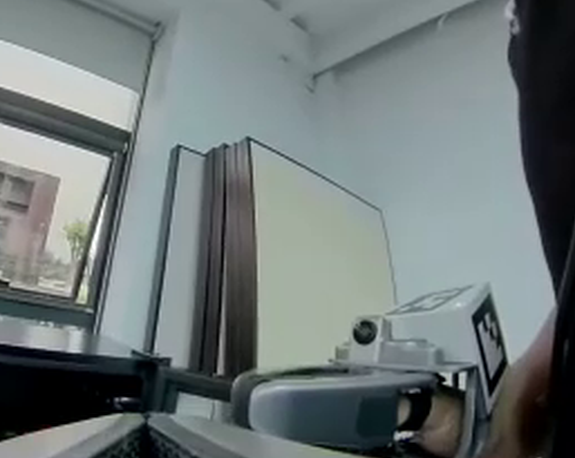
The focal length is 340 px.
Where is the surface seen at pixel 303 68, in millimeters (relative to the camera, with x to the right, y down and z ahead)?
(144, -1012, 2155)

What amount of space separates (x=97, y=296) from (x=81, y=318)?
0.121 metres

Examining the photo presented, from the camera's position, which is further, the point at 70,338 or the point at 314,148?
the point at 314,148

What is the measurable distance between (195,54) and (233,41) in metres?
0.318

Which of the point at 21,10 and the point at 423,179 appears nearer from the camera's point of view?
the point at 21,10

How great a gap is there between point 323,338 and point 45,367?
2.861 feet

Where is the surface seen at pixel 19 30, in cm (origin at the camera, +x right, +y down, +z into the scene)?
(-105.7, -92.5, 103.8)

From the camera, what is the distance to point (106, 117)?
1408mm

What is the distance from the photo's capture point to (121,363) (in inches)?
21.34

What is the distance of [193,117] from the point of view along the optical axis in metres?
1.426

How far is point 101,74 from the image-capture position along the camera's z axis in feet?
4.380

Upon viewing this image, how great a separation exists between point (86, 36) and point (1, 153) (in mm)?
702

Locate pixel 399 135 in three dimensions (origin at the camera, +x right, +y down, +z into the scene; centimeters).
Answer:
(58.8, -47.6, 183.8)

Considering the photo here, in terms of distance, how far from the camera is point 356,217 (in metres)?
1.571

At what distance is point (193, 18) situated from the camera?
154.6 cm

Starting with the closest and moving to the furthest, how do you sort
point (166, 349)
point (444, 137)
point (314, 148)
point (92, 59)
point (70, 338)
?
1. point (70, 338)
2. point (166, 349)
3. point (92, 59)
4. point (444, 137)
5. point (314, 148)

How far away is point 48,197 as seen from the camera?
1.205m

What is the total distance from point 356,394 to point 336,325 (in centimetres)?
107.4

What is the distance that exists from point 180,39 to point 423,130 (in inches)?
49.14

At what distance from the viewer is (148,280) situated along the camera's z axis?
1143 millimetres

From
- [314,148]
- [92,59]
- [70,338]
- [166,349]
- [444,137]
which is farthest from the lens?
[314,148]

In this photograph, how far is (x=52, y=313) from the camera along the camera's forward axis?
3.636 feet
